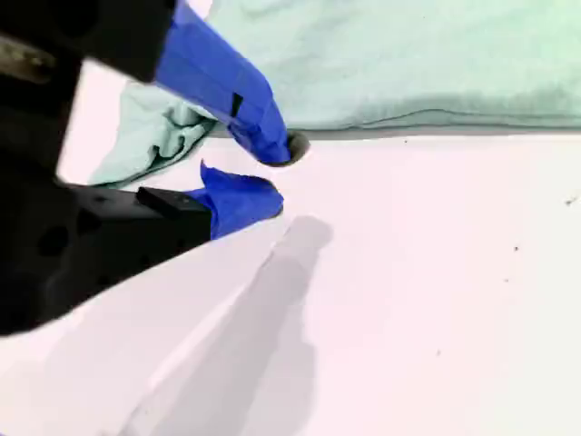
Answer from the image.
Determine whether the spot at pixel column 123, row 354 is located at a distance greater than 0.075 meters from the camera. yep
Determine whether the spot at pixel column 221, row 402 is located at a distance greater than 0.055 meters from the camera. yep
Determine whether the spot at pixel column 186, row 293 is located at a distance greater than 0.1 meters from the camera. yep
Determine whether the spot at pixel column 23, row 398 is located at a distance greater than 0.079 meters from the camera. yep
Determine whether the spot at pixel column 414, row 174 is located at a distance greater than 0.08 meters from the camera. yep
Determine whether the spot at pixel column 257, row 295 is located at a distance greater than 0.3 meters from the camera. nope
